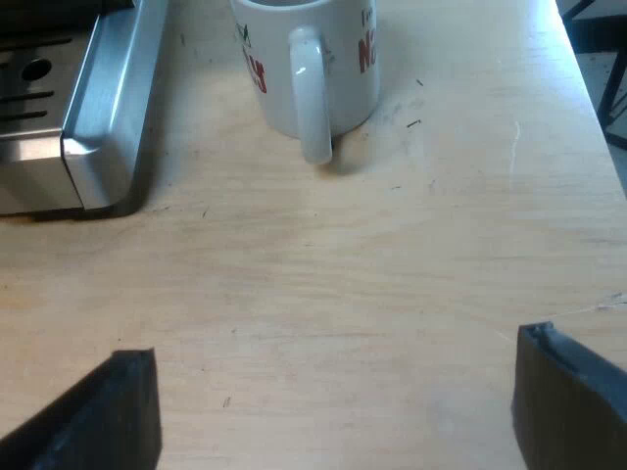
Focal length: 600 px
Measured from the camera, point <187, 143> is 38.9 cm away.
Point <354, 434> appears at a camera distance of 27.3 cm.
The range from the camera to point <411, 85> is 39.4 cm.
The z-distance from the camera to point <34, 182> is 33.5 cm.
